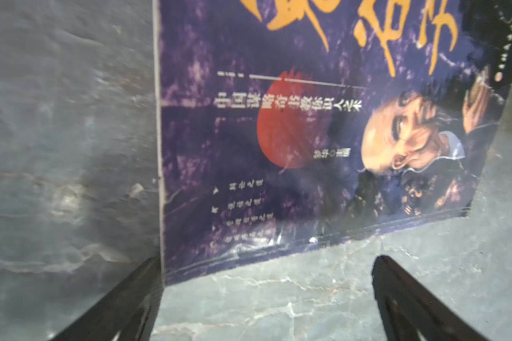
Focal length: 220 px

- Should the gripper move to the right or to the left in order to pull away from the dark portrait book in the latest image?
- Left
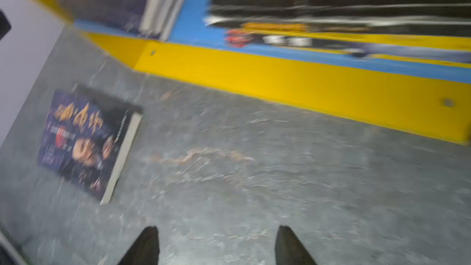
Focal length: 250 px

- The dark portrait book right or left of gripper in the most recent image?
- Left
